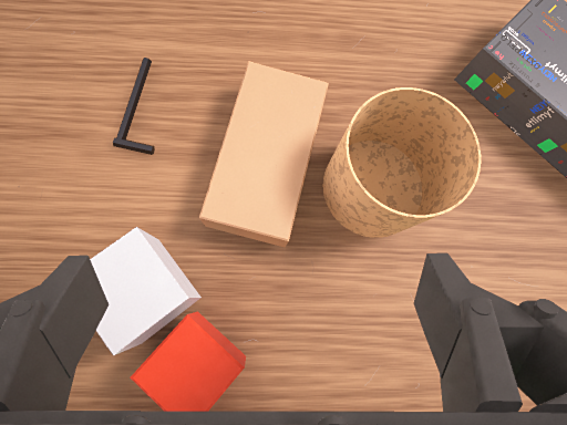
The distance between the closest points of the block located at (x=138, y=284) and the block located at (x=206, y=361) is 5 mm.
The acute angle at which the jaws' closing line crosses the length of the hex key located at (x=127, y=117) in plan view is 78 degrees.
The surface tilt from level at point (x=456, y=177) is 90 degrees.
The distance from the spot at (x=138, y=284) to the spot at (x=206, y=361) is 43 mm.
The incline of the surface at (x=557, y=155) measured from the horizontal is 90 degrees.
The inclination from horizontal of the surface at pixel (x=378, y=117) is 90 degrees.
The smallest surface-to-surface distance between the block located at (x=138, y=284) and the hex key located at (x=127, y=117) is 48 mm.
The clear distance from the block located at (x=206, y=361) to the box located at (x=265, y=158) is 44 mm.
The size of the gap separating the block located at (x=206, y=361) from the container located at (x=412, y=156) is 85 mm.
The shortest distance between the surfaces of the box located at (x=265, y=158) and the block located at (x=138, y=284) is 24 mm.
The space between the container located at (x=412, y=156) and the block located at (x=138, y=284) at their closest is 83 mm.
